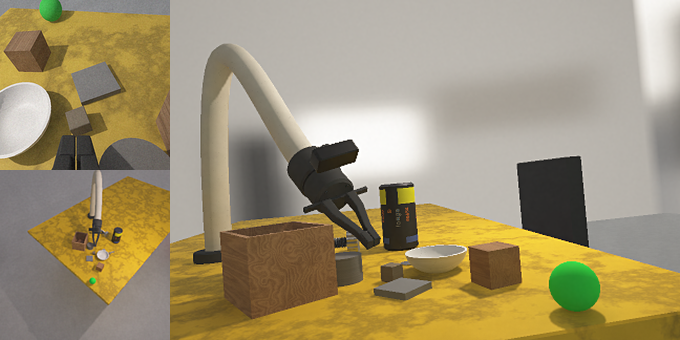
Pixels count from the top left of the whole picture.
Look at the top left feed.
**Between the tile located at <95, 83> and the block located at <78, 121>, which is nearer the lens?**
the block

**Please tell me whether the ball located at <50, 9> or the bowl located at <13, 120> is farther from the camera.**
the ball

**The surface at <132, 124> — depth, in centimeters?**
16.1 cm

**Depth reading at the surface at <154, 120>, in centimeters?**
15.9 cm

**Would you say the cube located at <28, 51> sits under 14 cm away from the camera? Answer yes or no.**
no

